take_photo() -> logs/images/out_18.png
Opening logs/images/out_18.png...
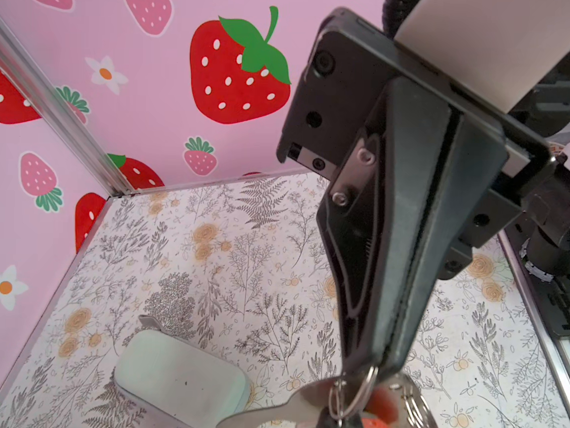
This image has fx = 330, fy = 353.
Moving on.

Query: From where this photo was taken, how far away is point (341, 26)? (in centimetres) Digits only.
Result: 10.8
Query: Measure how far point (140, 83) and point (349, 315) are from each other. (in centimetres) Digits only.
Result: 65.6
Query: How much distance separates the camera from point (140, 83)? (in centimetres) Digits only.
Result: 64.4
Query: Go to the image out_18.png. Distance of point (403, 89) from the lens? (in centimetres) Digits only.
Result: 10.3
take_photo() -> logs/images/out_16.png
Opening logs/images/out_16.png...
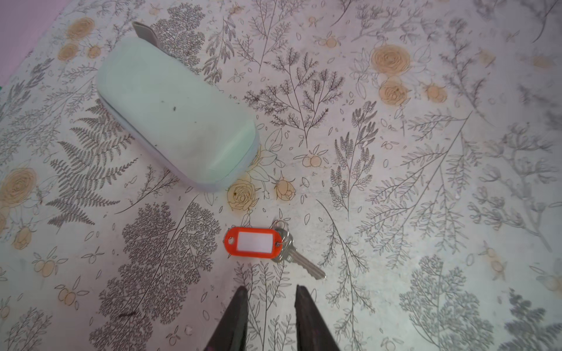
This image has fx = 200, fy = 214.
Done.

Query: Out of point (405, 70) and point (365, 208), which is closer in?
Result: point (365, 208)
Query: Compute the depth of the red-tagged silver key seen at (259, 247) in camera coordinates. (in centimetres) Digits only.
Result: 16.1
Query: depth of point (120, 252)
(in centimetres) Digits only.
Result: 17.4
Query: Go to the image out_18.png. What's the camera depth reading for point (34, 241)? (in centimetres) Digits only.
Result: 63.4
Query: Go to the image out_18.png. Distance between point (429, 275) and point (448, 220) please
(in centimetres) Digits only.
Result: 1.8
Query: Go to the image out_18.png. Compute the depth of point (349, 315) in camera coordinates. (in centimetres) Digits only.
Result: 9.0
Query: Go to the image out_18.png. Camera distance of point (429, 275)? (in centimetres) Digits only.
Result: 8.2
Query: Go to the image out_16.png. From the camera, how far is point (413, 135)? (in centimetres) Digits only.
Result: 18.1
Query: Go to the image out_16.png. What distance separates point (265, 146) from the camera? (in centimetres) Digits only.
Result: 19.2
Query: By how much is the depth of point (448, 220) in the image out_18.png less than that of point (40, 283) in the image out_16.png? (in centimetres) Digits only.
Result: 8.3
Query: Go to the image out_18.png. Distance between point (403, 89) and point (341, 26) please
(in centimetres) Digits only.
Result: 2.7
